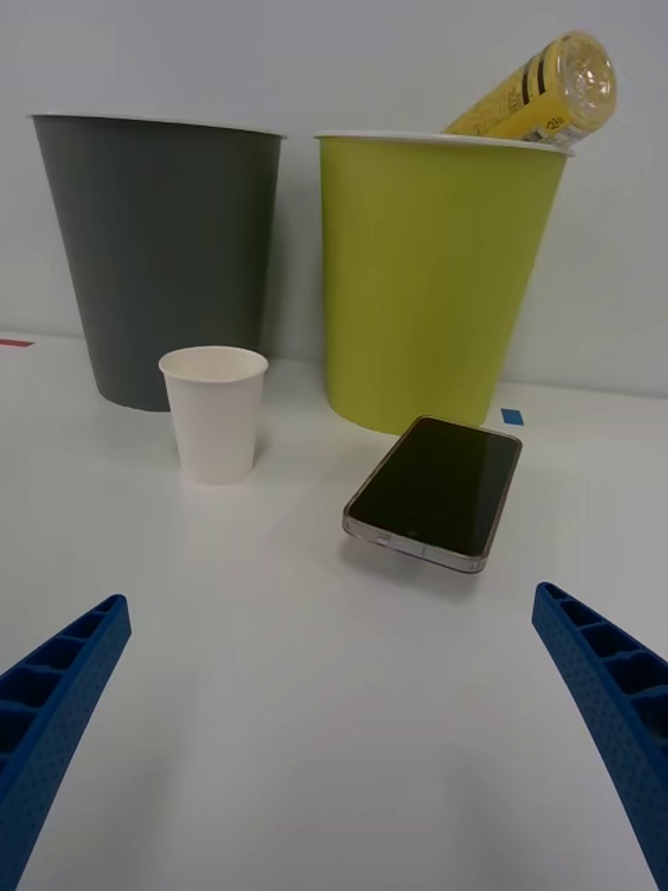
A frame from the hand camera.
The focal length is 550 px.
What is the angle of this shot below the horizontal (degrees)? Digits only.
27

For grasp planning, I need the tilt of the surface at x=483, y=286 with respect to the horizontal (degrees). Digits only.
81

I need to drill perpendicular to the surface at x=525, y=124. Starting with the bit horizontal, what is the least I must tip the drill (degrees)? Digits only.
24

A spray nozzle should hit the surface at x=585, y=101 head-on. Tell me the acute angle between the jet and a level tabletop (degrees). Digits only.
22

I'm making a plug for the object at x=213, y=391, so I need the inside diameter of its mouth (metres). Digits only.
0.065

